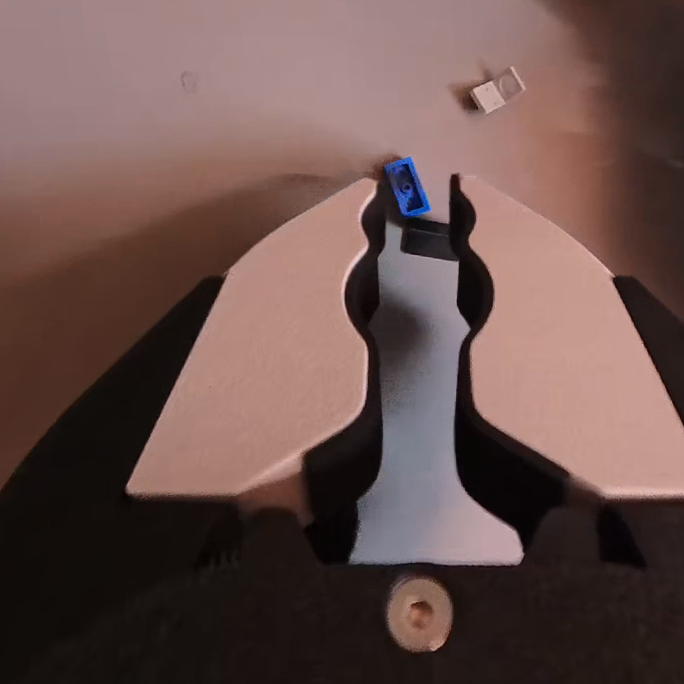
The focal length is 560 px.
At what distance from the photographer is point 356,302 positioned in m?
0.097

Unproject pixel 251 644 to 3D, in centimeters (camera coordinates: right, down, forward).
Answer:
(-0.7, 2.4, 5.6)

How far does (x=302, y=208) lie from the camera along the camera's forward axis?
0.504 ft

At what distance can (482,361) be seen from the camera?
80 millimetres

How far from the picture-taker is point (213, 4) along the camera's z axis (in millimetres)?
145

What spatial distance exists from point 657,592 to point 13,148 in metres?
0.165

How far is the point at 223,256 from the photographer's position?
0.509ft

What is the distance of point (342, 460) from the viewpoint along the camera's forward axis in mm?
75

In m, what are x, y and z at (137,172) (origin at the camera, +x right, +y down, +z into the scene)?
(-0.054, -0.046, 0.151)

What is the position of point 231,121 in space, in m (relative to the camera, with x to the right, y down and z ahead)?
(-0.030, -0.061, 0.150)

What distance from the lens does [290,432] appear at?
7.5 cm

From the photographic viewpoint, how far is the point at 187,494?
0.233ft

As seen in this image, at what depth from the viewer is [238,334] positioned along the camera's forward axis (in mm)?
89
